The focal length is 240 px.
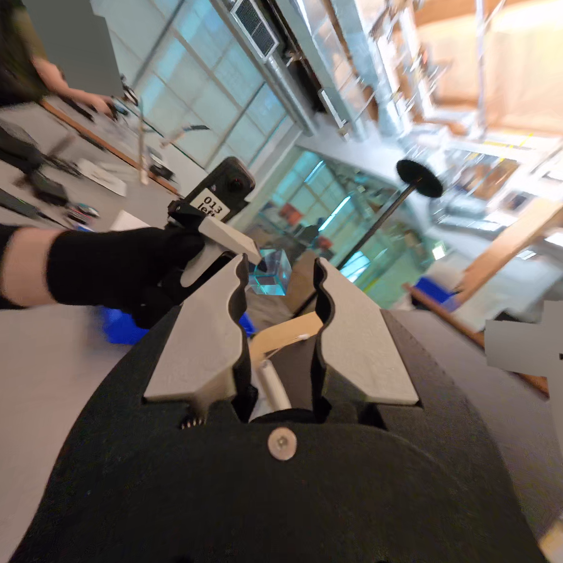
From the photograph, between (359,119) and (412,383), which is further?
(359,119)

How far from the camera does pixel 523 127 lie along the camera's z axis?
98.28 inches

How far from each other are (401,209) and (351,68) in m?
2.263

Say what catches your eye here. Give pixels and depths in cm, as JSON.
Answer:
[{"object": "blue bin", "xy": [118, 327], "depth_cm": 38.9}, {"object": "grey table", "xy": [45, 349], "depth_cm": 33.2}, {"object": "cube", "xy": [271, 279], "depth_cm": 16.1}]

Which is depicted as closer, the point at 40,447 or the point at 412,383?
the point at 412,383

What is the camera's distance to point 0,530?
20.0 cm

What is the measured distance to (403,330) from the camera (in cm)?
8.3

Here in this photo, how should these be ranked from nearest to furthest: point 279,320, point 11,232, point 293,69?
point 11,232, point 279,320, point 293,69

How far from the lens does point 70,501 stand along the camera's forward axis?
4.5 centimetres

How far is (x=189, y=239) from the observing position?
198 mm

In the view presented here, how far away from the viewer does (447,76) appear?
2696 millimetres

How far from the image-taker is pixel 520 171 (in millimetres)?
2070

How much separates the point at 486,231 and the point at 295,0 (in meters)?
3.351

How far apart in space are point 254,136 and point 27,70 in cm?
413.6

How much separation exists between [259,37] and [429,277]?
417.8 centimetres

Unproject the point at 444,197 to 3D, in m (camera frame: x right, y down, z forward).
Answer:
(2.196, -1.130, 3.178)

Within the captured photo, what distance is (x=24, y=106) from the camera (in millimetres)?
1061

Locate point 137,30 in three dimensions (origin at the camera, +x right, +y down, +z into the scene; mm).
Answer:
(-2094, -3650, 3432)
